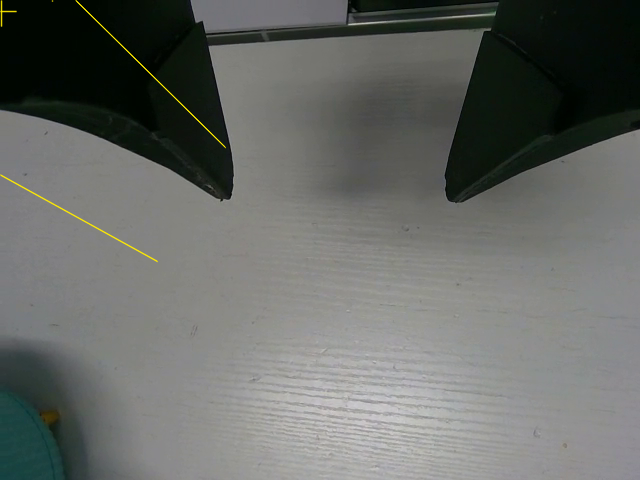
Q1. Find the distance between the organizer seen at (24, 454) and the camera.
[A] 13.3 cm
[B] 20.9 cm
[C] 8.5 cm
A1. [B] 20.9 cm

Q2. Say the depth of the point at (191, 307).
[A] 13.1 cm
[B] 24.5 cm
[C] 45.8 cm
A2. [B] 24.5 cm

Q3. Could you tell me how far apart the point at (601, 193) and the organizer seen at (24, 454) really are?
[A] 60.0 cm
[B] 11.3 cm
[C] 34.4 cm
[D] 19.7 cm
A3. [C] 34.4 cm

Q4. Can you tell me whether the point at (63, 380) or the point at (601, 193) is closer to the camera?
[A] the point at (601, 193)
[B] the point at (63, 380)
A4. [A] the point at (601, 193)

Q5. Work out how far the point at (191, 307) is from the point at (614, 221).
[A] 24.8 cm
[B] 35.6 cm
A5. [A] 24.8 cm

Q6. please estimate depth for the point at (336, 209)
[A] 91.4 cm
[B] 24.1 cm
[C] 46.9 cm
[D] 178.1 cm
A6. [B] 24.1 cm

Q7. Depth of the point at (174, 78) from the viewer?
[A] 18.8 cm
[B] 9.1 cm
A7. [B] 9.1 cm

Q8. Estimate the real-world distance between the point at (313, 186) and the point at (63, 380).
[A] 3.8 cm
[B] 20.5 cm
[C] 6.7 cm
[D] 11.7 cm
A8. [B] 20.5 cm

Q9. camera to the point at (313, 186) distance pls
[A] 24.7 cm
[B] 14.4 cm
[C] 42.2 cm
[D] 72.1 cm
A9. [A] 24.7 cm

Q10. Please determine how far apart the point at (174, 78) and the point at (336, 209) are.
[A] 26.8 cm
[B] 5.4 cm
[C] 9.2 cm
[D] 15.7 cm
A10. [D] 15.7 cm

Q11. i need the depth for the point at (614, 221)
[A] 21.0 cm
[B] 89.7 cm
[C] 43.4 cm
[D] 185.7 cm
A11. [A] 21.0 cm

